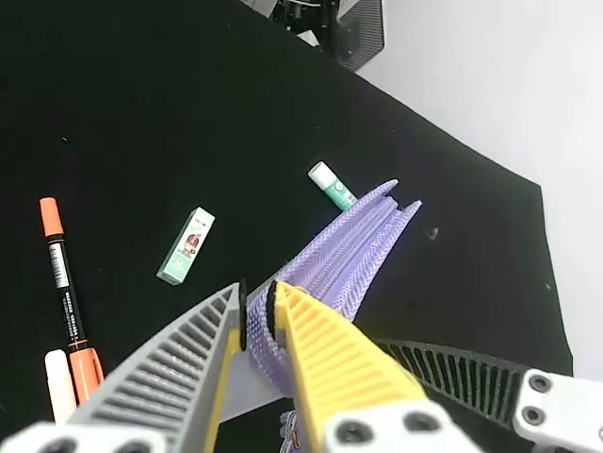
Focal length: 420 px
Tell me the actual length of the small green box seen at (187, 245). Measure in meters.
0.067 meters.

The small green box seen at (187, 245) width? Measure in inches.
0.8 inches.

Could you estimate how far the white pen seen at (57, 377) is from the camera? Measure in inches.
10.2 inches.

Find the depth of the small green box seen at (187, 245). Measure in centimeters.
33.5 centimeters.

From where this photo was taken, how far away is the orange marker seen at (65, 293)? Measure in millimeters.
280 millimeters.

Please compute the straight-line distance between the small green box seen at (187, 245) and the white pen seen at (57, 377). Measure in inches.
4.8 inches.

